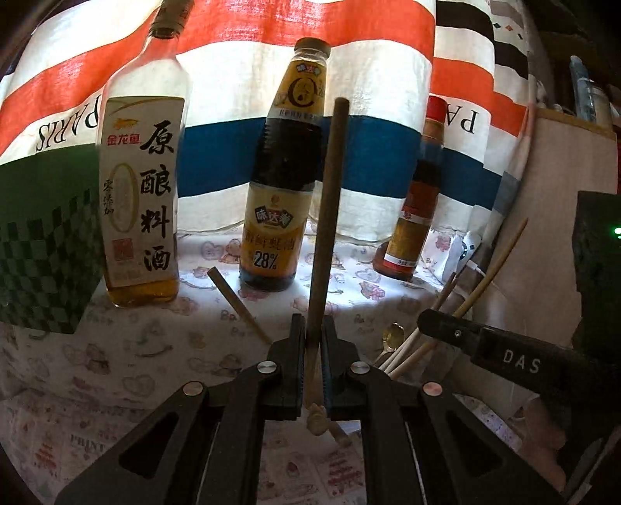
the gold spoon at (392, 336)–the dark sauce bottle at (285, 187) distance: 6.8 in
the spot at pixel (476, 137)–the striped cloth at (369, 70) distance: 7.3 in
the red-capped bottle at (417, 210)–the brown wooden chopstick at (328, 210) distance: 8.6 in
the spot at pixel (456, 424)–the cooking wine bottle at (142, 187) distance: 7.9 in
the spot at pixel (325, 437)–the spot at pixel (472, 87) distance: 18.8 in
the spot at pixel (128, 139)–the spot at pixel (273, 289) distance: 7.2 in
